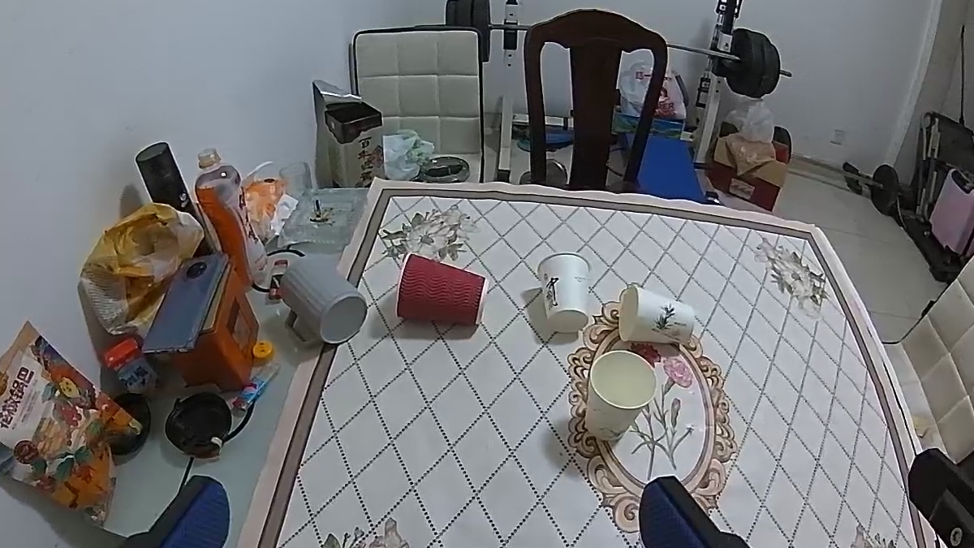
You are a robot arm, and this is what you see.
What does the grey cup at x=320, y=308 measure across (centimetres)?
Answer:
8.8 centimetres or so.
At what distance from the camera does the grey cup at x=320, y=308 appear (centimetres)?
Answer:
It's about 61.2 centimetres away.
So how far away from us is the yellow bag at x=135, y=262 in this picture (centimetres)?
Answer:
55.8 centimetres, roughly.
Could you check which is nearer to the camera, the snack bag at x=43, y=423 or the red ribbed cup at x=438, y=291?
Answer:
The snack bag is closer to the camera.
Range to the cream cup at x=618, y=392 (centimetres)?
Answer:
Around 50.3 centimetres.
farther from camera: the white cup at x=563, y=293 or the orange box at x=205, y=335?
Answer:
It's the white cup.
